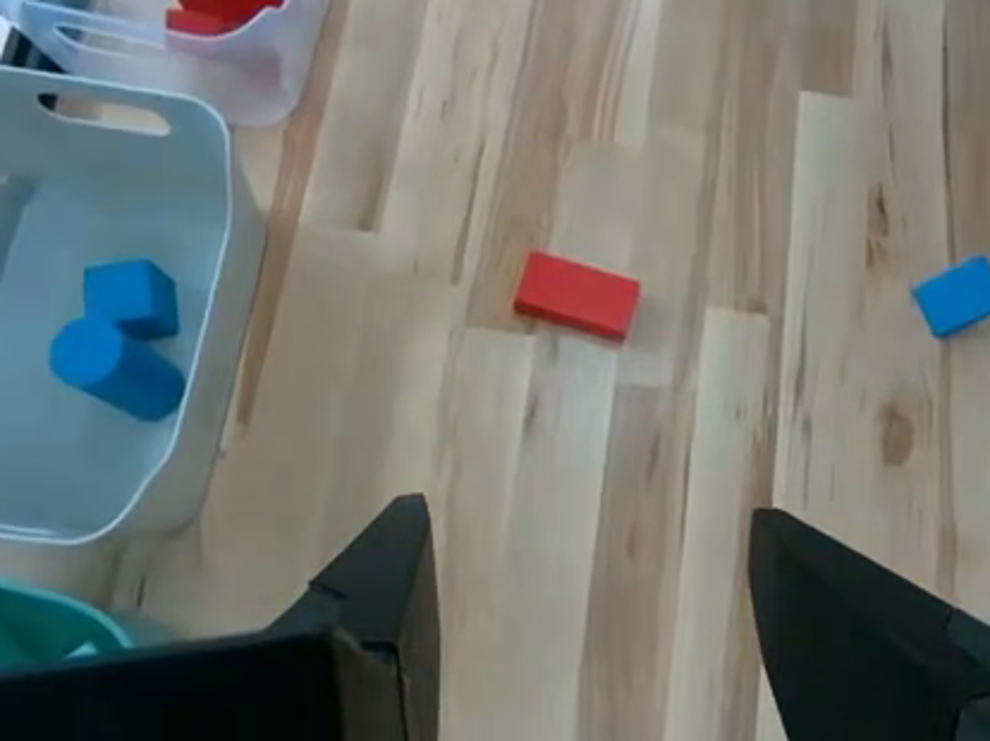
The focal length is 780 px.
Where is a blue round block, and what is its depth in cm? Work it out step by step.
Pixel: (106, 362)
Edge pixels: (103, 401), (133, 341)
Size in the image = sqrt((133 - 103)^2 + (401 - 341)^2) = 67 px
True size: about 3.0 cm
Distance from the camera = focal length * true size / size in the image = 780 * 3.0 / 67 = 34.9 cm
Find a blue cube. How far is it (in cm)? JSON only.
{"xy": [127, 288], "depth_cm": 36.0}
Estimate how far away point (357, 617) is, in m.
0.065
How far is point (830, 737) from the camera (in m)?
0.080
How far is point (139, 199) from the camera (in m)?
0.396
